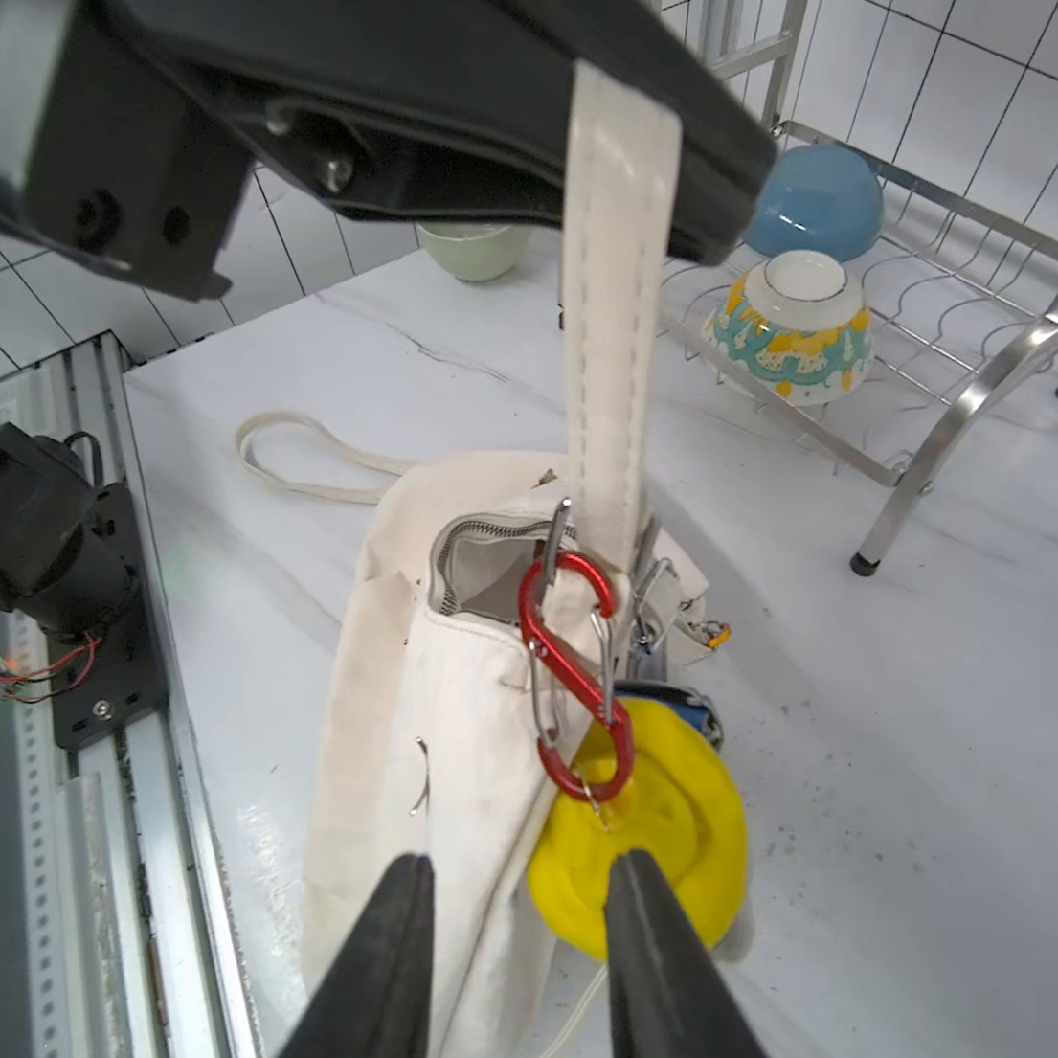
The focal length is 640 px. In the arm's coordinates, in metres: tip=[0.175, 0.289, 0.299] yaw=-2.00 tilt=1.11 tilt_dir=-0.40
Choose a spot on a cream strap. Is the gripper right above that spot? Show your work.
Cream strap: pixel (624, 132)
Where the gripper would land: (552, 995)
Offset right in the picture: about 0.016 m
Offset up in the picture: about 0.062 m
Picture right, in the arm's axes = (cos(yaw), sin(yaw)) = (cos(-2.00), sin(-2.00)) = (-0.416, -0.909)
Picture up, in the arm's axes = (-sin(yaw), cos(yaw)) = (0.909, -0.416)
Move = offset right * picture right + offset up * picture up = 0.016 * (-0.416, -0.909) + 0.062 * (0.909, -0.416) = (0.050, -0.040) m
New position = tip + move = (0.175, 0.289) + (0.050, -0.040) = (0.225, 0.249) m
Distance to move = sqrt(0.050^2 + (-0.040)^2) = 0.064 m
Lined up (within 0.02 m)? 0.064 >= 0.02, so no
